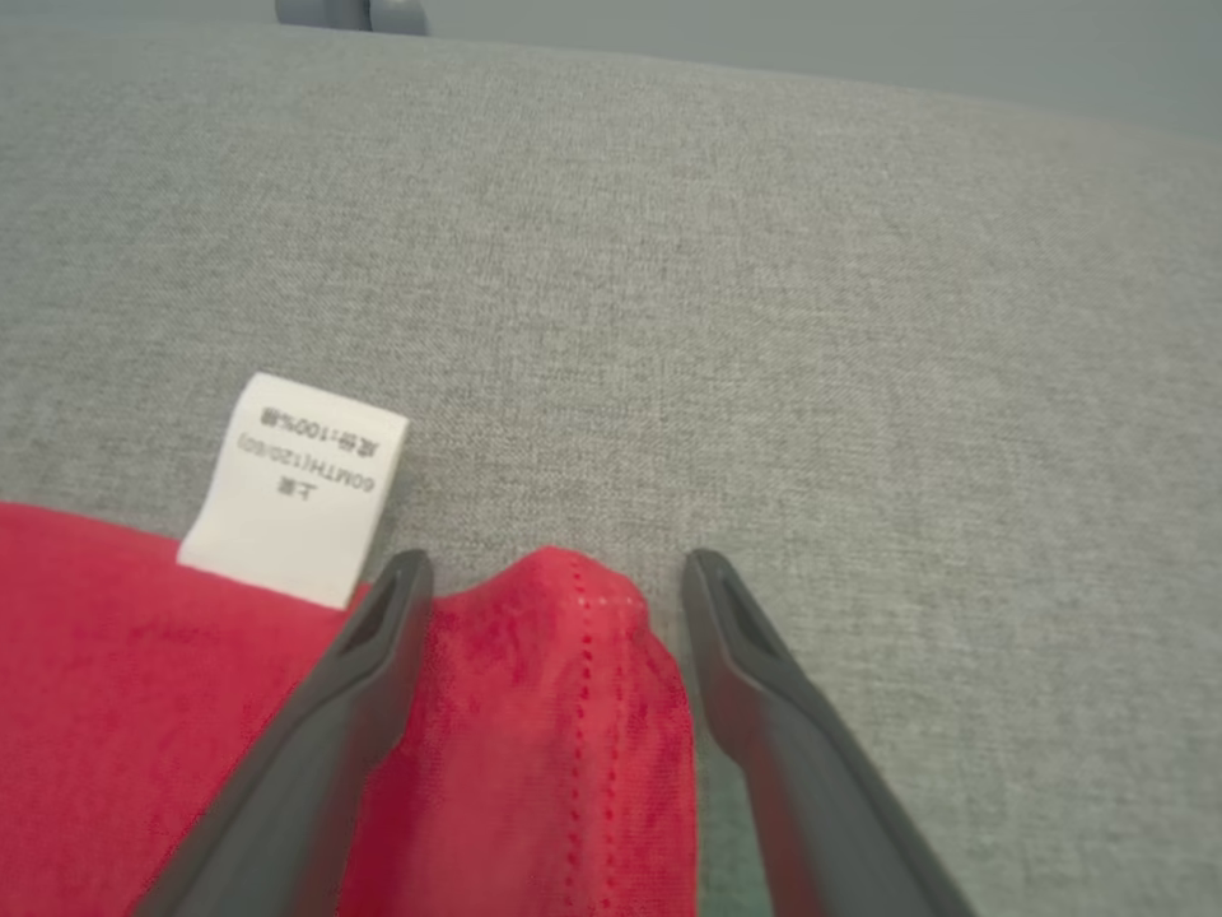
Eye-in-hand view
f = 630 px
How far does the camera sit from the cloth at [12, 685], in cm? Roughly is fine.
Estimated at 8 cm.

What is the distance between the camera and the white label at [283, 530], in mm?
Its depth is about 92 mm.

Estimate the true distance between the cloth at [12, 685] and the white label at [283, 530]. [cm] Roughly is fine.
The distance is about 4 cm.

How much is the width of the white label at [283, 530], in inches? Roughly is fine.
I'd estimate 1 in.

